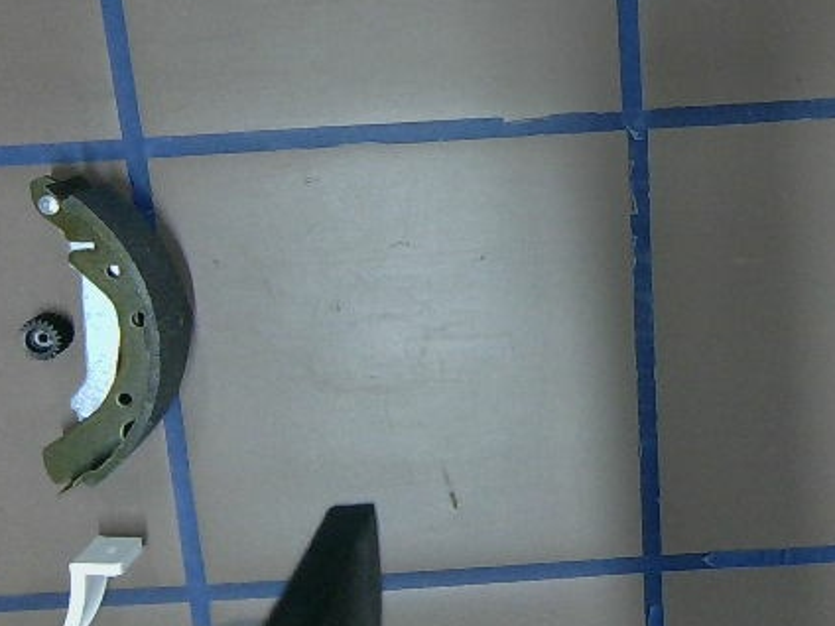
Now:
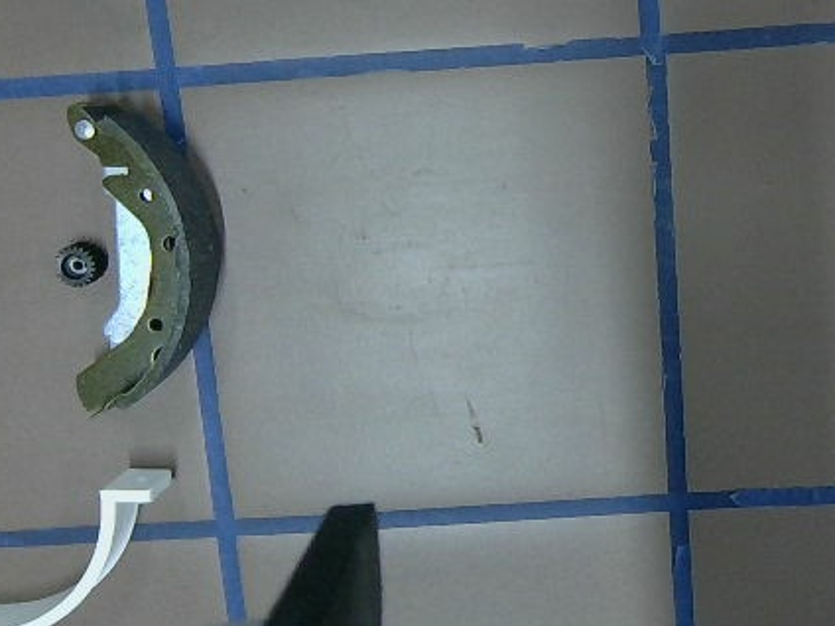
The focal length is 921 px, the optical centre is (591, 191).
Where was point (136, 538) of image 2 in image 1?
[107, 604]
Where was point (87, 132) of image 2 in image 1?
[51, 208]
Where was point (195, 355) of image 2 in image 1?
[166, 425]
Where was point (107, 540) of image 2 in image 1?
[77, 611]
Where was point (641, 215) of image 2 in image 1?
[619, 288]
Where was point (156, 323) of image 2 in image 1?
[125, 398]
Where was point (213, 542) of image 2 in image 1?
[185, 607]
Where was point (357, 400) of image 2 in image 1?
[332, 468]
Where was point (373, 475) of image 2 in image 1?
hidden
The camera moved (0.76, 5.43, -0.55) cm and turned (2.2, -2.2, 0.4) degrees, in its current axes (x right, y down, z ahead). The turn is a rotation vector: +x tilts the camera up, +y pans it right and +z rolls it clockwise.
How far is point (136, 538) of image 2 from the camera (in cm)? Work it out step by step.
Same point in image 1: (107, 604)
Lens distortion: small
With the camera's turn undone = (107, 604) rotated by (-2.2, 2.2, -0.4) degrees = (146, 642)
Disparity in y = 642 - 538 = 104 px
Pixels from centre = 642 - 191 = 451 px
Depth = (focal length * move down - pixels from centre * move ahead) / disparity = (921 * 5.43 - 451 * (-0.55)) / 104 = (5001.03 - (-248.05)) / 104 = 5249.08 / 104 = 50.5 cm
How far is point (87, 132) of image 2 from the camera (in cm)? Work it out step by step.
Same point in image 1: (51, 208)
Lens distortion: small
With the camera's turn undone = (51, 208) rotated by (-2.2, 2.2, -0.4) degrees = (97, 246)
Disparity in y = 246 - 132 = 114 px
Pixels from centre = 246 - 191 = 55 px
Depth = (focal length * move down - pixels from centre * move ahead) / disparity = (921 * 5.43 - 55 * (-0.55)) / 114 = (5001.03 - (-30.25)) / 114 = 5031.28 / 114 = 44.1 cm
